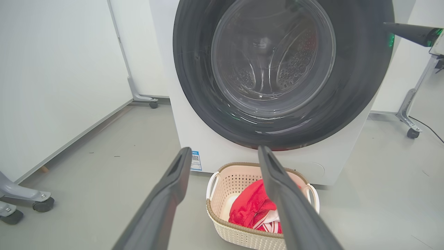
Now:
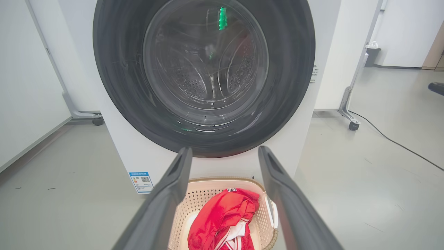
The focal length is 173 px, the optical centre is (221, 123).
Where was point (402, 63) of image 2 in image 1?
out of view
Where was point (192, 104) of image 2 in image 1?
[245, 95]
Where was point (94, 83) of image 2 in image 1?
[166, 70]
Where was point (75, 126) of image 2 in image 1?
[135, 107]
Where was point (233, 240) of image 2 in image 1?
[270, 223]
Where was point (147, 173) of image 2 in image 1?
[197, 153]
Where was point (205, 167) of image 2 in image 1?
[250, 155]
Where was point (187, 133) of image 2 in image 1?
[239, 120]
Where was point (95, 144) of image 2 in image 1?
[151, 123]
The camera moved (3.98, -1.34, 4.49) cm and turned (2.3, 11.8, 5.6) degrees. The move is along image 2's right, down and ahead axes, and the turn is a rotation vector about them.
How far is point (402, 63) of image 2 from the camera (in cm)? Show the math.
In image 1: out of view, so can't triangulate
Depth by eye ≈ 252.9 cm
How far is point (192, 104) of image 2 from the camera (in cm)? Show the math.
In image 1: (245, 95)
Lens distortion: small
Without the rotation = (245, 95) rotated by (-2.3, -11.8, -5.6) degrees = (207, 102)
Parallax in x = 207 − 192 = 15 px
Pixels from centre = 207 − 221 = -14 px
Depth = (focal length × move right − pixels from centre × move ahead) / parallax = (173 × 3.98 − (-14) × 4.49) / 15 = (688.54 − (-62.86)) / 15 = 751.4 / 15 = 50.1 cm
